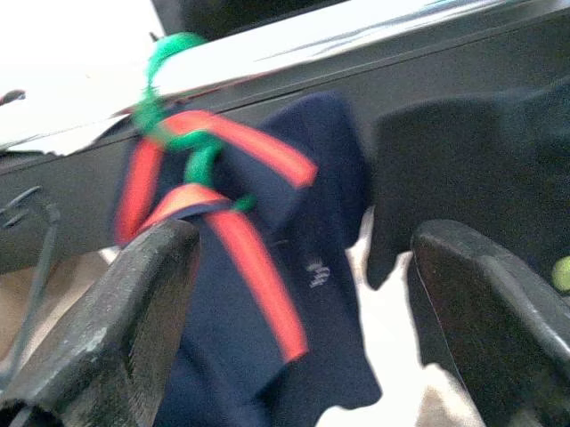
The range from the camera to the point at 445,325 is 86 mm.
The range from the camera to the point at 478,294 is 71 mm.
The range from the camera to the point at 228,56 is 165 mm.
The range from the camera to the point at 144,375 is 65 mm.
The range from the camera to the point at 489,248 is 75 mm.
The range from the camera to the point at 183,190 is 181 mm.
